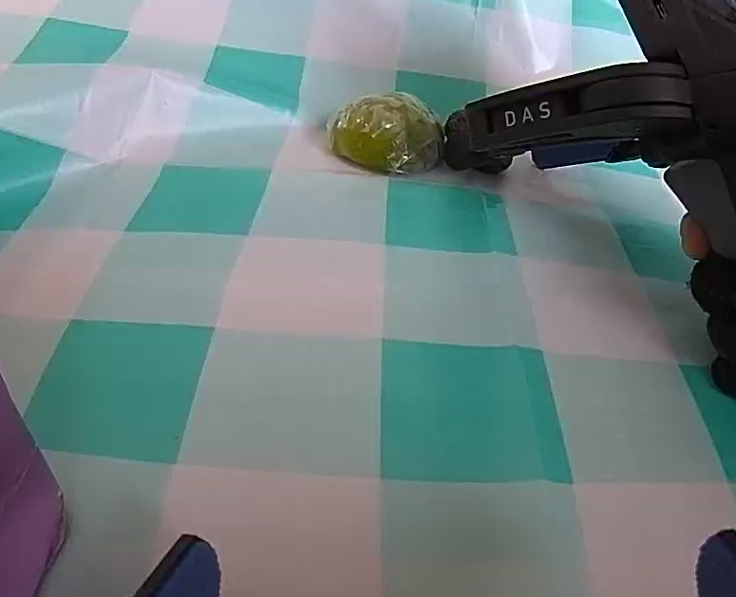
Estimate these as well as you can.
**Question:** Camera-to-pixel <370, 506> range, in centimeters? Number only.
**Answer:** 15

**Question:** Where along the depth axis is pixel <222, 552>, counting from the camera, in centimeters? Number only.
**Answer:** 13

**Question:** From the camera's point of view, is pixel <179, 403> more than 7 centimetres away? Return a boolean.
**Answer:** True

**Question:** distance camera pixel <154, 432>
Use centimeters. Number only.
**Answer:** 16

**Question:** Need depth of pixel <663, 123> from the camera. Use centimeters. Number only.
**Answer:** 17

**Question:** Find the distance between pixel <297, 230> and the camera. Use centimeters. Number only.
**Answer:** 25

**Question:** How far does the camera sit from pixel <496, 465>, in centimeters? Number only.
**Answer:** 16

